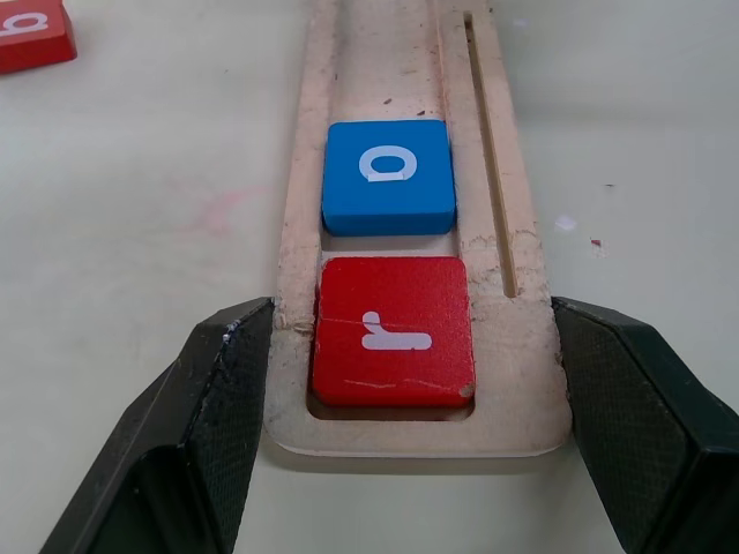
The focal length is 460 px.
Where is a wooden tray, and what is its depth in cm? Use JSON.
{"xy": [383, 58], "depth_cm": 14.7}
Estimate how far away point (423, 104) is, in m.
0.135
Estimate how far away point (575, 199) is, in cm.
12.0
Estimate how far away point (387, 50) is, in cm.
14.9
